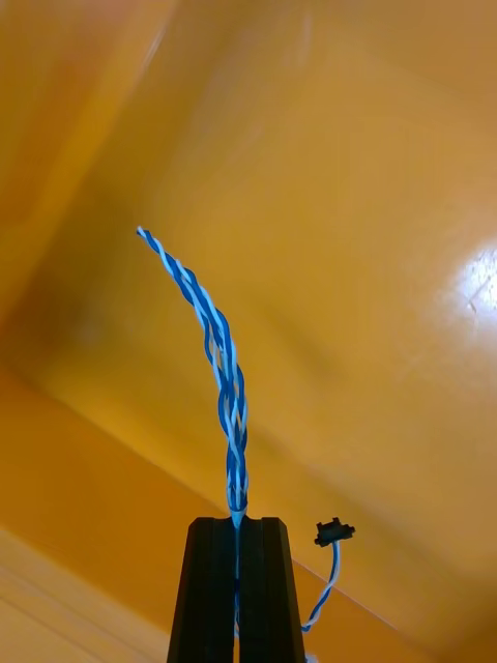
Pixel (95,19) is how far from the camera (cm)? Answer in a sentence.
The depth of pixel (95,19) is 12.2cm.
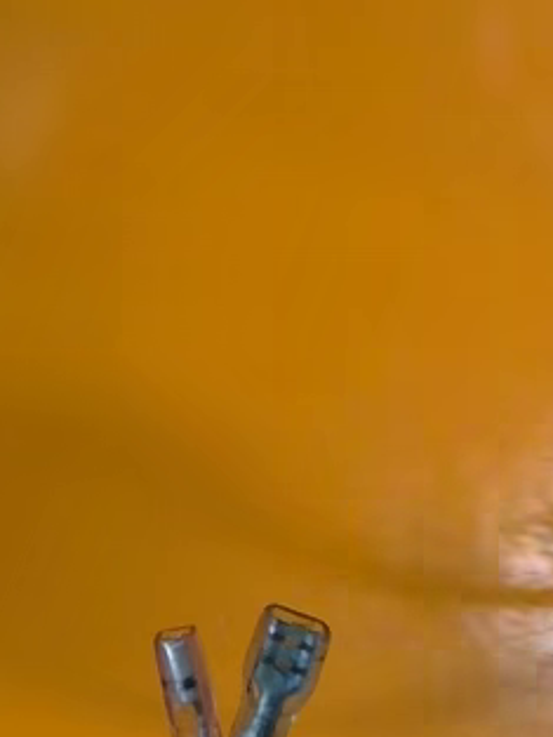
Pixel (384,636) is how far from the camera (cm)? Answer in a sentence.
The depth of pixel (384,636) is 15.8cm.
